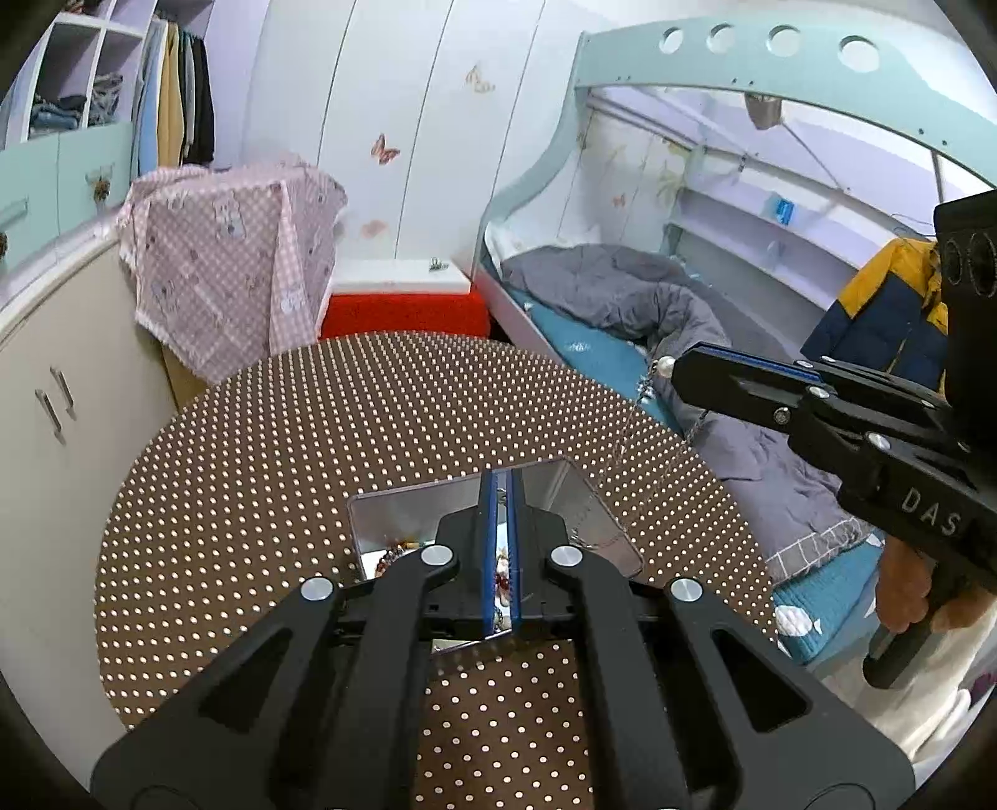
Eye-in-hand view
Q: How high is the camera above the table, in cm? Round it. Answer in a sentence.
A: The lens's height over the table is 23 centimeters.
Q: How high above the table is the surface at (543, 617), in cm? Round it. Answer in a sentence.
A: The surface at (543, 617) is 16 centimeters above the table.
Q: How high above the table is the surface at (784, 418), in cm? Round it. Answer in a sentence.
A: Measured up from the table, the surface at (784, 418) is at 19 centimeters.
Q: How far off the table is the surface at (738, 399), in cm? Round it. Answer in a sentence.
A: The surface at (738, 399) is 19 centimeters above the table.
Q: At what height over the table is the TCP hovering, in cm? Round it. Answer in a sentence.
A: To bring its tips level with the table, the hand must descend 13 centimeters.
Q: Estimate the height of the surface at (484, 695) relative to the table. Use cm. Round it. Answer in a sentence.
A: The surface at (484, 695) is 0 centimeters above the table.
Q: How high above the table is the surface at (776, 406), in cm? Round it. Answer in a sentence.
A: Measured up from the table, the surface at (776, 406) is at 19 centimeters.
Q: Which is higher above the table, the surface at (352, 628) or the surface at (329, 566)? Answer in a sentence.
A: The one that's higher is the surface at (352, 628).
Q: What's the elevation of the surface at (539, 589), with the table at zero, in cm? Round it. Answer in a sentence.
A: The surface at (539, 589) is 16 centimeters above the table.
